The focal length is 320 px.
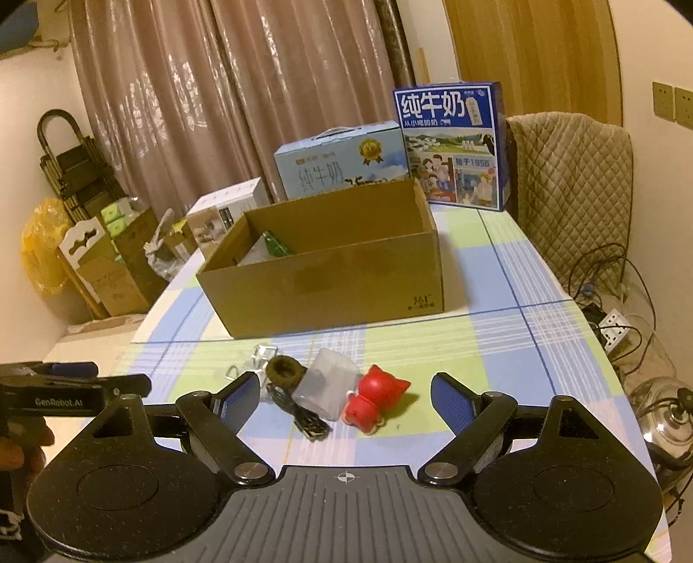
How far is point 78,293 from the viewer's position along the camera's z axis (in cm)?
122.6

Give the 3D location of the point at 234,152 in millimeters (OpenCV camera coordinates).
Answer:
(-604, -793, 1550)

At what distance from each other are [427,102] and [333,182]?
27.0 centimetres

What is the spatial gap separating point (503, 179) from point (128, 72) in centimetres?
195.1

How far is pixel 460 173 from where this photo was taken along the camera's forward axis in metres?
0.637

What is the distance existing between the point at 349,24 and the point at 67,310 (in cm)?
204.1

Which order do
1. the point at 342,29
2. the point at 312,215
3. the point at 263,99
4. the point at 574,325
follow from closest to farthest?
1. the point at 574,325
2. the point at 312,215
3. the point at 342,29
4. the point at 263,99

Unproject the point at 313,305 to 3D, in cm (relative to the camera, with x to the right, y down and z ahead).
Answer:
(-4.5, 0.9, 44.9)

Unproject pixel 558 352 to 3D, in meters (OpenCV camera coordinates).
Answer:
(0.263, 0.066, 0.336)

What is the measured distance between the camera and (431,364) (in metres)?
0.381

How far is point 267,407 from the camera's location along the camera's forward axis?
384mm

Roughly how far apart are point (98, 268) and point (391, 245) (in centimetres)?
131.4

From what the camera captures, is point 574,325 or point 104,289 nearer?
point 574,325

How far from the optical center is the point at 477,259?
52.6cm

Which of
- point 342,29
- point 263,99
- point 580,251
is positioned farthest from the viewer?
point 263,99

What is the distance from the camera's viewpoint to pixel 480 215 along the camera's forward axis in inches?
25.24

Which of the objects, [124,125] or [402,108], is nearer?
[402,108]

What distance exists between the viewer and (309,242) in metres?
0.626

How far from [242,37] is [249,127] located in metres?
0.499

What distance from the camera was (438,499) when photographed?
0.159ft

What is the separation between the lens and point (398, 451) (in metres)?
0.301

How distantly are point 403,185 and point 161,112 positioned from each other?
1604 millimetres

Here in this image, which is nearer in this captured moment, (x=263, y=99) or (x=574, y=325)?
(x=574, y=325)
